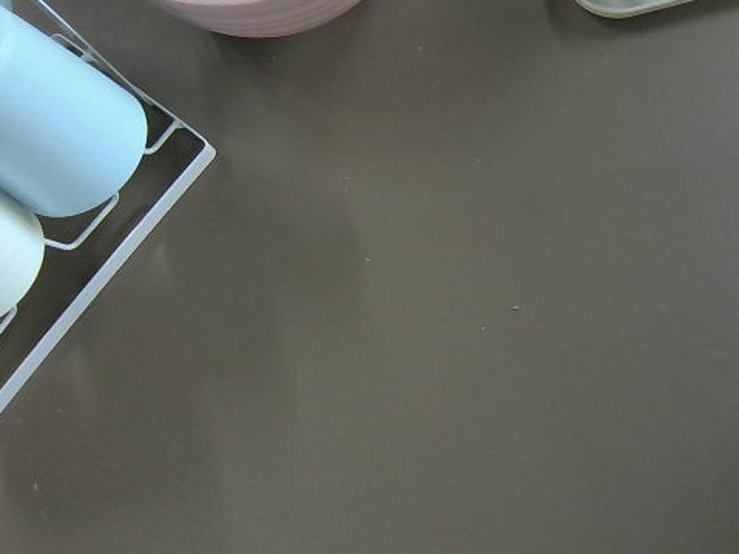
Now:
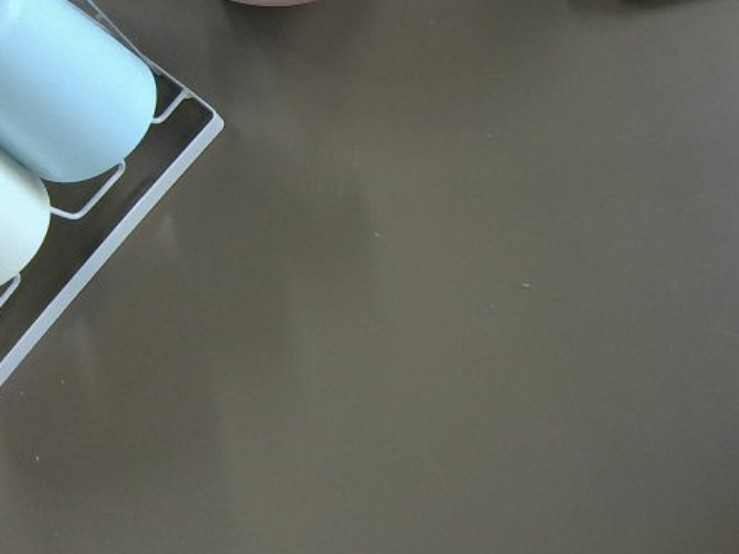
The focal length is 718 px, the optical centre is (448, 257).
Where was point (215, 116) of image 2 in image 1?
[206, 145]
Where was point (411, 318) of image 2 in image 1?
[402, 341]
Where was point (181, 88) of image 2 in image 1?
[172, 119]
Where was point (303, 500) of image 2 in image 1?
[298, 524]
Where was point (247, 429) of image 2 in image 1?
[242, 454]
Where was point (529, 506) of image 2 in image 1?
[521, 526]
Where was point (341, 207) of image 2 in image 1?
[332, 233]
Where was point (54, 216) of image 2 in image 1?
[49, 248]
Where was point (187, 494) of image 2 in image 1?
[183, 520]
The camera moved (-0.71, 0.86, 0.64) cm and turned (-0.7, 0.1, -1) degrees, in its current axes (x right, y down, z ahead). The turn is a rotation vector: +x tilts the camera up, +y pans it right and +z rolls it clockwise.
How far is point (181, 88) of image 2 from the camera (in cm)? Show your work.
Same point in image 1: (172, 119)
Lens distortion: small
With the camera's turn undone = (172, 119) rotated by (0.7, -0.1, 1) degrees = (172, 105)
Parallax in y = 105 - 88 = 17 px
Pixels from centre = 105 - 257 = -152 px
Depth = (focal length * move down - pixels from centre * move ahead) / parallax = (718 * 0.86 - (-152) * 0.64) / 17 = (617.48 - (-97.28)) / 17 = 714.76 / 17 = 42.0 cm
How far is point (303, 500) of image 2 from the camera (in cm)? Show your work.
Same point in image 1: (298, 524)
Lens distortion: small
With the camera's turn undone = (298, 524) rotated by (0.7, -0.1, 1) degrees = (293, 512)
Parallax in y = 512 - 500 = 12 px
Pixels from centre = 512 - 257 = 255 px
Depth = (focal length * move down - pixels from centre * move ahead) / parallax = (718 * 0.86 - 255 * 0.64) / 12 = (617.48 - 163.2) / 12 = 454.28 / 12 = 37.9 cm
